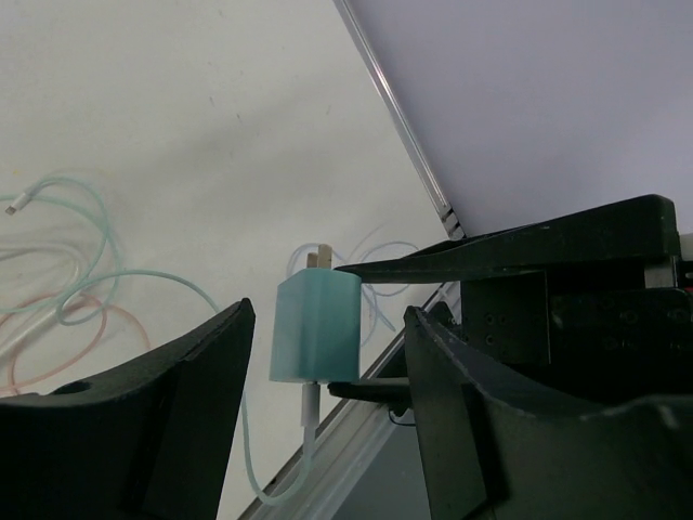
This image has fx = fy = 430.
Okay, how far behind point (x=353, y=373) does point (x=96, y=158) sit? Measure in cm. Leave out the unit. 24.6
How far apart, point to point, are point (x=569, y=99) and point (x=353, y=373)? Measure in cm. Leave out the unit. 61.2
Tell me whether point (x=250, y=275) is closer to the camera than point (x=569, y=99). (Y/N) Y
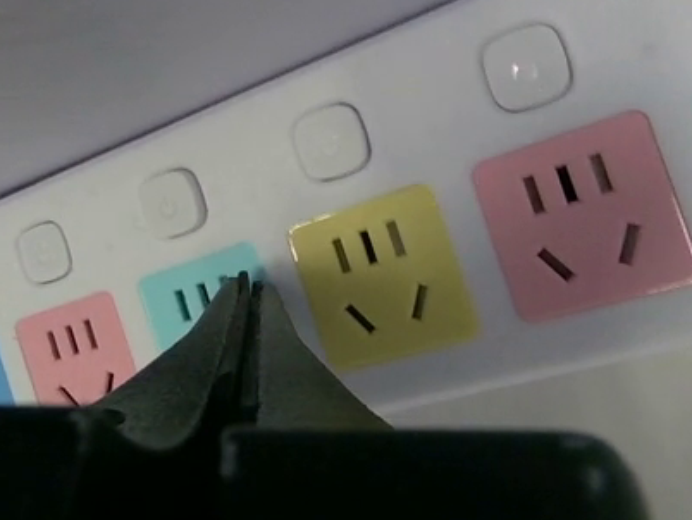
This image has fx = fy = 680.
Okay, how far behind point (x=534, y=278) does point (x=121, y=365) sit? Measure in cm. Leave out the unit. 3.0
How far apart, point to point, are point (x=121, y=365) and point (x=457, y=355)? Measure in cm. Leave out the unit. 8.3
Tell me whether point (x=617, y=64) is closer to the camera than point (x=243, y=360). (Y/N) N
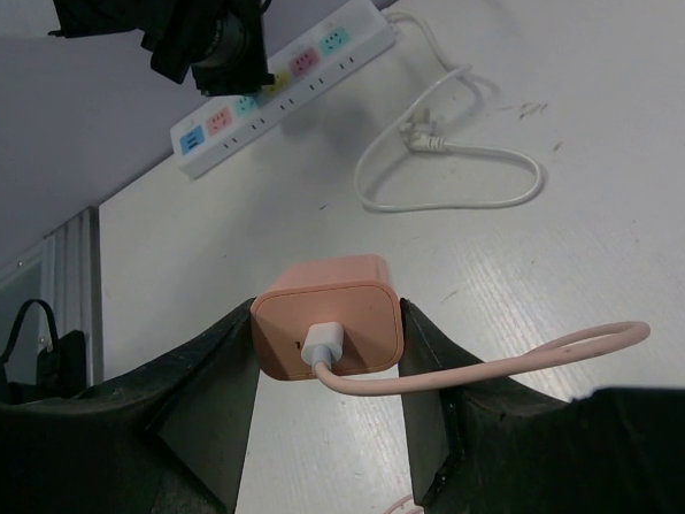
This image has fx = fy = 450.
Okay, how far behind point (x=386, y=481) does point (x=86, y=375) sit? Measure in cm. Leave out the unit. 17.8
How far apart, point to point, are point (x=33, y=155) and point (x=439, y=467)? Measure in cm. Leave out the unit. 65.0
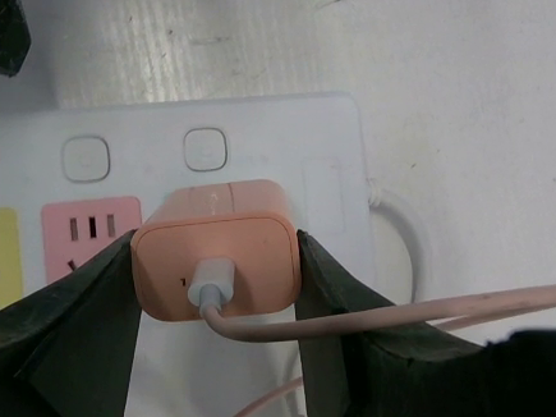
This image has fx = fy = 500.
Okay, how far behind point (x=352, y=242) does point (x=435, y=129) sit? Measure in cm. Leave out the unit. 4.1
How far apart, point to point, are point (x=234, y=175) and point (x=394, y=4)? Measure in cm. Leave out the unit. 11.5
